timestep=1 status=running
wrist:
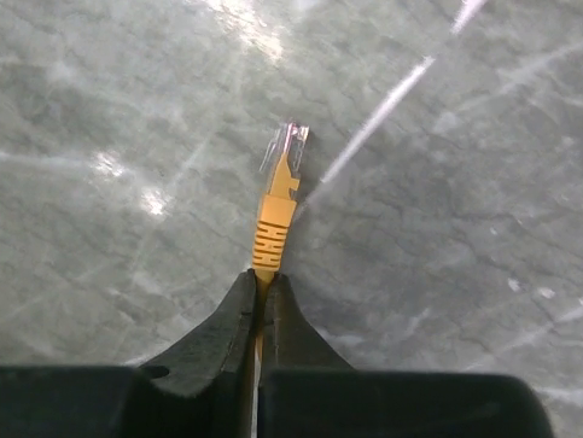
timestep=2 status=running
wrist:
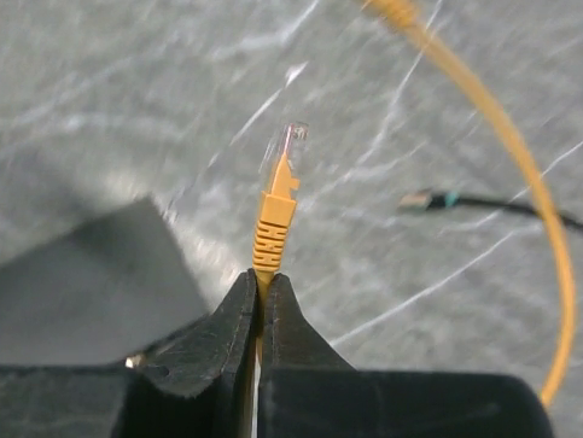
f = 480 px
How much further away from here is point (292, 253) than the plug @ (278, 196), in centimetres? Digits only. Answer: 22.4
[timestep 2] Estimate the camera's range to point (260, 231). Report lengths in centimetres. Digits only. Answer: 13.1
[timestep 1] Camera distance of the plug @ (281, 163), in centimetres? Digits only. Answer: 13.6
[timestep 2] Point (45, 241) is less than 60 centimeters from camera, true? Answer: yes
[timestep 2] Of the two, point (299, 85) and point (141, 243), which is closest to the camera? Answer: point (141, 243)
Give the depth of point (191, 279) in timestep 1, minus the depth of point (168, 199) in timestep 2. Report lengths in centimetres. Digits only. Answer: -21.3
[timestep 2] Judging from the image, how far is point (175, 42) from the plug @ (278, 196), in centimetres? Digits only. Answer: 33.8
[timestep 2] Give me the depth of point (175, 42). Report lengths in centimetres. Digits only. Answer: 41.8
